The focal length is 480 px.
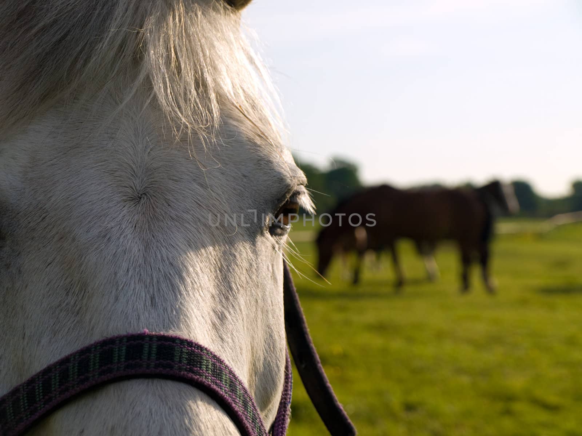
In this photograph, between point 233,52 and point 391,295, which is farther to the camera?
point 391,295

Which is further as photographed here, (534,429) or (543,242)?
(543,242)

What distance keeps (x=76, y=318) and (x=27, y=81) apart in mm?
510

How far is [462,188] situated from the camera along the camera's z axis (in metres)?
11.6

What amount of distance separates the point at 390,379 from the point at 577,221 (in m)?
29.3

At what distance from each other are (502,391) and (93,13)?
183 inches

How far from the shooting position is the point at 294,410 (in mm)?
3916

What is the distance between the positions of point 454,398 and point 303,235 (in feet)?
63.9

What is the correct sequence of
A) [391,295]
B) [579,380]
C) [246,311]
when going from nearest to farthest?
1. [246,311]
2. [579,380]
3. [391,295]

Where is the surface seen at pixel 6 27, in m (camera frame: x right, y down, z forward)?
(-0.61, -0.41, 1.04)

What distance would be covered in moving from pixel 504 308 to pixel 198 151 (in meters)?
8.23

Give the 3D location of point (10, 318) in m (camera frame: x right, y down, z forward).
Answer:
(-0.52, 0.19, 0.90)

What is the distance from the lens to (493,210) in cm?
1168

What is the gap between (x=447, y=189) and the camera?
11477 mm

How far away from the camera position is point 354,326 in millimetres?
6680

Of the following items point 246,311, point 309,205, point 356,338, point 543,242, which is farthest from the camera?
point 543,242

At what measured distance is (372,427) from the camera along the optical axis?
3678 millimetres

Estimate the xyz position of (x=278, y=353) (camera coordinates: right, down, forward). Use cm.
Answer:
(-3, 34, 120)

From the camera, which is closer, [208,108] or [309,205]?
[208,108]

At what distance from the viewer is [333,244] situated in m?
11.5

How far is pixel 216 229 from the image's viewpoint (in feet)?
3.17

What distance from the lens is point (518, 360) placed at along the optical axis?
5379 mm

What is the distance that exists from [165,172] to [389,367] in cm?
457
